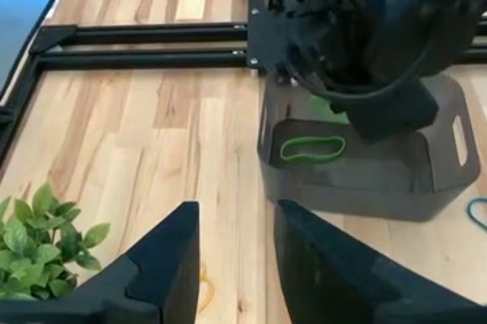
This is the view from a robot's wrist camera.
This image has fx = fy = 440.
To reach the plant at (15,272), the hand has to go left.
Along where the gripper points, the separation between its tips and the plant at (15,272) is five inches.
